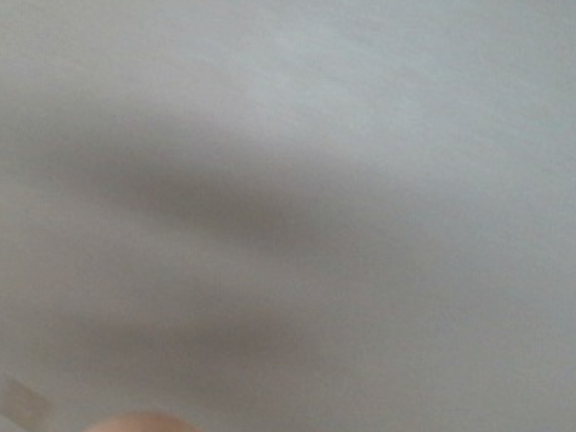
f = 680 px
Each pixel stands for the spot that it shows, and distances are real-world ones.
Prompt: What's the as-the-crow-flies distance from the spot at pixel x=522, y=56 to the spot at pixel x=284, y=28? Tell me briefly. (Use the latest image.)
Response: Roughly 11.0 cm in a straight line.

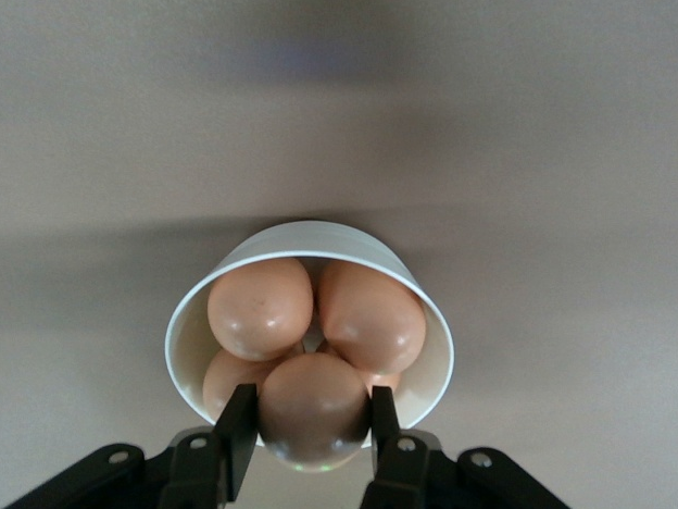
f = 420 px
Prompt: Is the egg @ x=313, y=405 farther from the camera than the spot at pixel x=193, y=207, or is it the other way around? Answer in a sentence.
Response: That's the spot at pixel x=193, y=207.

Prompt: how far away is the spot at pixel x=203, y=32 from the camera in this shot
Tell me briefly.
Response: 15.3 cm, roughly.

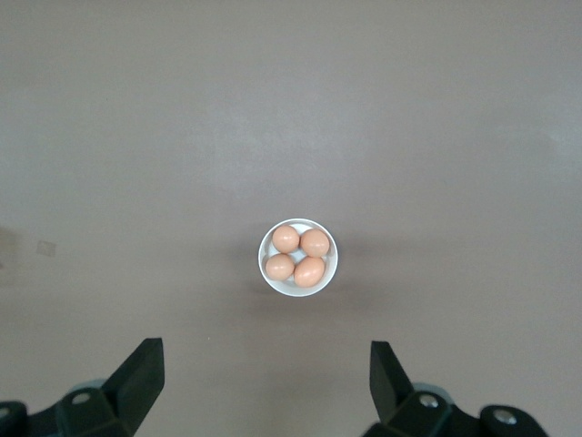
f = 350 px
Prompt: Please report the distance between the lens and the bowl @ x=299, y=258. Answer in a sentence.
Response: The camera is 55.6 cm from the bowl @ x=299, y=258.

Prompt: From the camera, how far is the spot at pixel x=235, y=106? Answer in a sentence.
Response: The camera is 55.5 cm from the spot at pixel x=235, y=106.

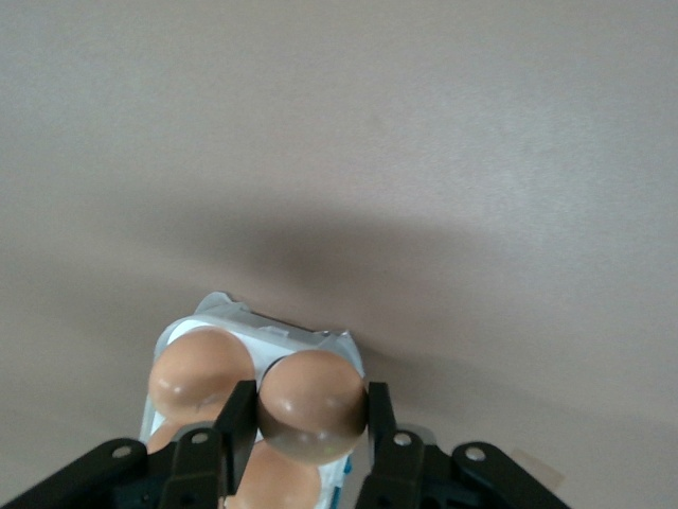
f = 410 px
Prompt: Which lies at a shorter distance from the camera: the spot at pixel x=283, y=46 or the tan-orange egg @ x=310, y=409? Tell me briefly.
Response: The tan-orange egg @ x=310, y=409, by the look of it.

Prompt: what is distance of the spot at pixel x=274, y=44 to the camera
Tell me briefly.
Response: Estimated at 20.9 cm.

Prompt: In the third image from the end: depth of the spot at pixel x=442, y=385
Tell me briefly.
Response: Roughly 18.2 cm.

